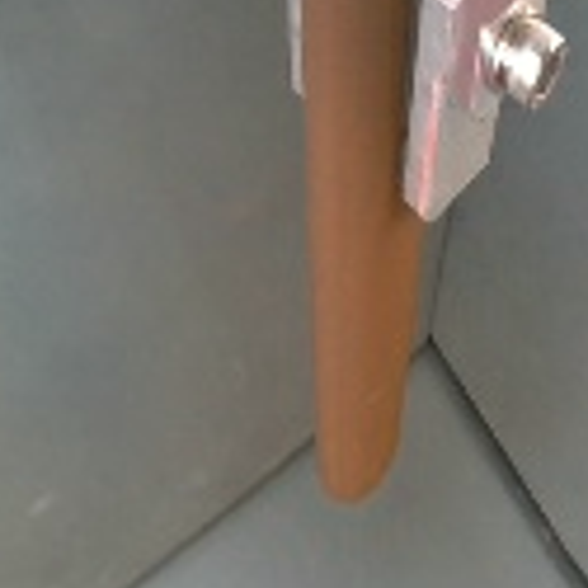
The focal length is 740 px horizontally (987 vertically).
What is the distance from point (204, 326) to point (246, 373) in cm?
2.9

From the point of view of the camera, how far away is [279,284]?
37.0 cm

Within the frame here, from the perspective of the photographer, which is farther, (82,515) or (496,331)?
(496,331)

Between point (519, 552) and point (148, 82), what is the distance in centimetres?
25.0

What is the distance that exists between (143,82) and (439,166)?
0.759ft

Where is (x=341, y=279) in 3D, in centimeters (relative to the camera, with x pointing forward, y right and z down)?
(16.0, 1.0, -0.2)

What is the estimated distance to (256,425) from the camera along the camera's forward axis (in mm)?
375

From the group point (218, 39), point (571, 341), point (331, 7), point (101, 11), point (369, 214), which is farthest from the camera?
point (571, 341)

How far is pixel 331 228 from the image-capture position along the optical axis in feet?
0.489

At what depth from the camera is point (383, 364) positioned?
0.187 m

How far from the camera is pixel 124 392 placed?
347 millimetres

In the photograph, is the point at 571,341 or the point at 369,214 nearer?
the point at 369,214

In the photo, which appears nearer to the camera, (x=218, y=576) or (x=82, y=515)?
(x=82, y=515)

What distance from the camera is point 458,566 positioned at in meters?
0.369

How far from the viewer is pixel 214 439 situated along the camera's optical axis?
1.206ft

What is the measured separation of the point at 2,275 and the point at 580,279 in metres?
0.270

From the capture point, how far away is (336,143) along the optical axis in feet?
0.435

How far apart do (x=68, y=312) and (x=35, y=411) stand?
0.117 ft

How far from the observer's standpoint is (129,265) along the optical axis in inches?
13.35

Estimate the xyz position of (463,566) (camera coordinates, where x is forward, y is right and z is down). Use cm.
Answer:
(36.9, 8.5, 10.3)

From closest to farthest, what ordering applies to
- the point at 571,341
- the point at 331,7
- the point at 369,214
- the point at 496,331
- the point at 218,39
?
the point at 331,7 → the point at 369,214 → the point at 218,39 → the point at 571,341 → the point at 496,331

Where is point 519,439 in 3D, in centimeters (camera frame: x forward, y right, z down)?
(37.6, 11.7, 5.6)

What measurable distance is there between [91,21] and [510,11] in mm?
249
